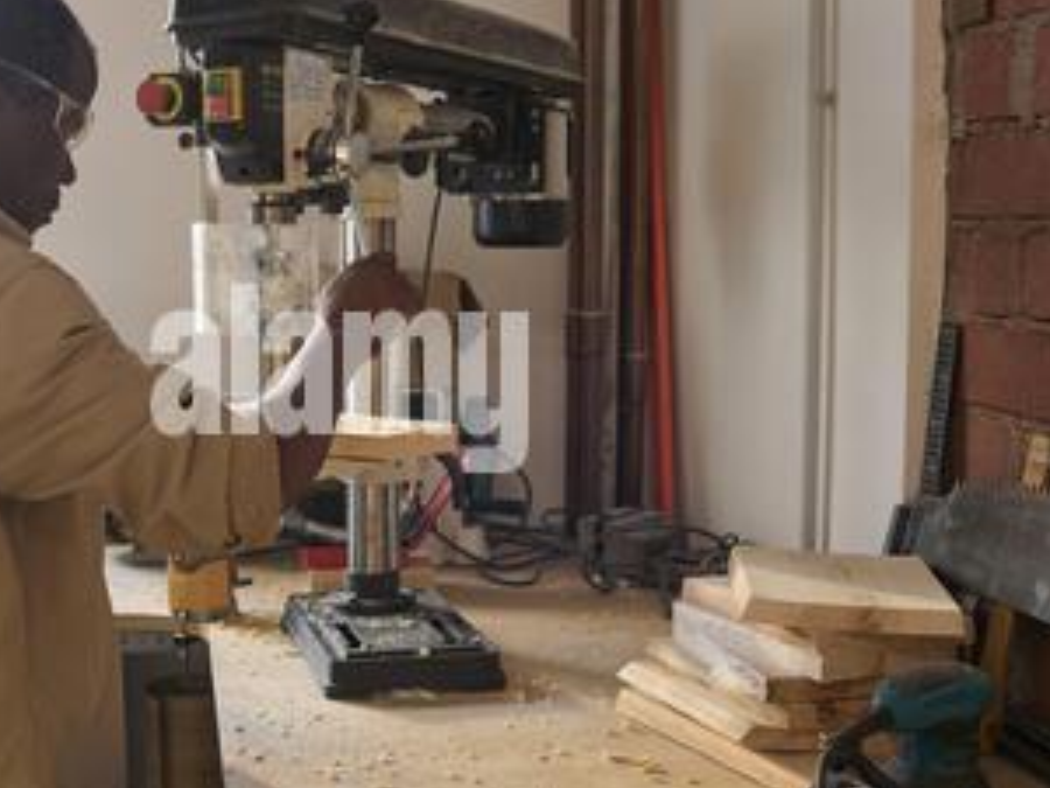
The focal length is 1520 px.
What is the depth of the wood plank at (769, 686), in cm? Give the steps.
Endpoints: (642, 656), (868, 697)
Physical size ≈ 21.5 cm
Size in the image = √((868 - 642)² + (697 - 656)²) = 230 px
Depth = focal length × physical size / size in the image = 1520 × 21.5 / 230 = 142.1 cm
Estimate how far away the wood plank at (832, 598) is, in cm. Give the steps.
Endpoints: (729, 583), (955, 600)
Physical size ≈ 20.8 cm
Size in the image = √((955 - 729)² + (600 - 583)²) = 227 px
Depth = focal length × physical size / size in the image = 1520 × 20.8 / 227 = 139.3 cm
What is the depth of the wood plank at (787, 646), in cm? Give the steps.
Endpoints: (671, 623), (881, 672)
Physical size ≈ 20.3 cm
Size in the image = √((881 - 671)² + (672 - 623)²) = 216 px
Depth = focal length × physical size / size in the image = 1520 × 20.3 / 216 = 142.9 cm
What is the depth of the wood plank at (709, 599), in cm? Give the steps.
Endpoints: (680, 591), (739, 611)
Physical size ≈ 6.4 cm
Size in the image = √((739 - 680)² + (611 - 591)²) = 62 px
Depth = focal length × physical size / size in the image = 1520 × 6.4 / 62 = 156.9 cm
